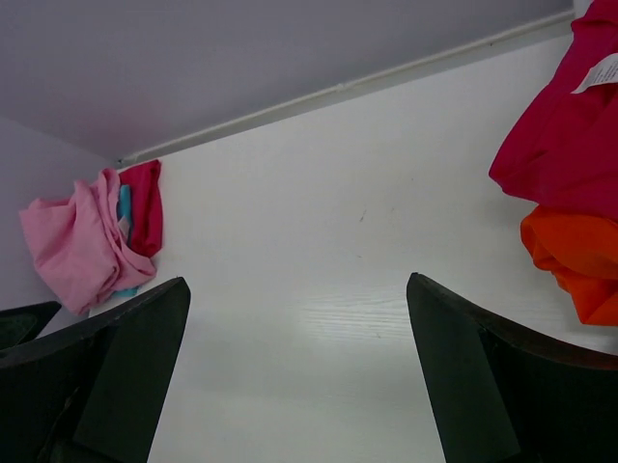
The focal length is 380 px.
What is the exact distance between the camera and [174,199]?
0.749 metres

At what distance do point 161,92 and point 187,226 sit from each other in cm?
23.6

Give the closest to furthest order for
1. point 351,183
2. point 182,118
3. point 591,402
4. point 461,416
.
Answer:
point 591,402 → point 461,416 → point 351,183 → point 182,118

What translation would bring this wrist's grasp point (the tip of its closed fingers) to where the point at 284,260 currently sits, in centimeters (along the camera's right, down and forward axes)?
(-3.4, 2.0, 42.1)

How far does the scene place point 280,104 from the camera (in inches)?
25.44

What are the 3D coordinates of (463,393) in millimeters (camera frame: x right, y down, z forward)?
(39, 40, 96)

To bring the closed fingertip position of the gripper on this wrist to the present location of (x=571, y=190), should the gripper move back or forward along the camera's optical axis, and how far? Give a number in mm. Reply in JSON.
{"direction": "forward", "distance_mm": 104}

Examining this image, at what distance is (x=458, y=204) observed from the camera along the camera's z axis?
450 mm

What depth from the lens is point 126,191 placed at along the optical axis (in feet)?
2.470

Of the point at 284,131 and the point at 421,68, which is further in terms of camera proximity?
the point at 284,131

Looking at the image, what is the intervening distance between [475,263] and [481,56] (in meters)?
0.265

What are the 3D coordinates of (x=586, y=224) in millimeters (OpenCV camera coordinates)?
(178, -7, 243)

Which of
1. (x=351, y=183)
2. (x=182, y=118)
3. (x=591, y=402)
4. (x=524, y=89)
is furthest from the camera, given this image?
(x=182, y=118)

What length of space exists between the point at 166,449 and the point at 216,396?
13.9cm

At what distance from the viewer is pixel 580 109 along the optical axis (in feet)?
0.852

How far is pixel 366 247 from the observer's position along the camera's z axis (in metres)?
0.502

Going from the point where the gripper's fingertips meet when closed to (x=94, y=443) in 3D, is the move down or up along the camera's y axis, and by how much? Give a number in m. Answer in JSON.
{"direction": "down", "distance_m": 0.028}

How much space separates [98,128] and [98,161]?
0.144 m

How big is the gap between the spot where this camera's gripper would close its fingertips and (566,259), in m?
0.205

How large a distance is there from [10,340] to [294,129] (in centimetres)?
45.8

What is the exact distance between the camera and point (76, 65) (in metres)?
0.573

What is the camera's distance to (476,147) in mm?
453

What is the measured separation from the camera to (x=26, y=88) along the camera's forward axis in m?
0.642

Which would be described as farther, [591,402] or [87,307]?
[87,307]

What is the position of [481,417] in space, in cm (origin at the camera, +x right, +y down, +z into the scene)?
(3.9, 4.2, 8.7)

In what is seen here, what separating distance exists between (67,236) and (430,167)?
0.704 meters
